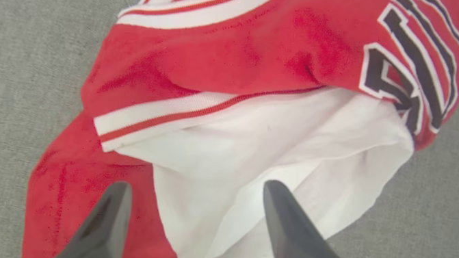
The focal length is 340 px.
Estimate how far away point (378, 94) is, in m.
0.141
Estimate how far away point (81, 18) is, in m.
0.216
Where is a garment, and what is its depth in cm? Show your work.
Location: (207, 113)
Opposite edges: (137, 4), (358, 216)
Span in pixels = sqrt((358 - 137)^2 + (216 - 4)^2) = 306 px
True span ≈ 16.6 cm
Depth = focal length * true span / span in pixels = 340 * 16.6 / 306 = 18.4 cm
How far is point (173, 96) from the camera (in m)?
0.168
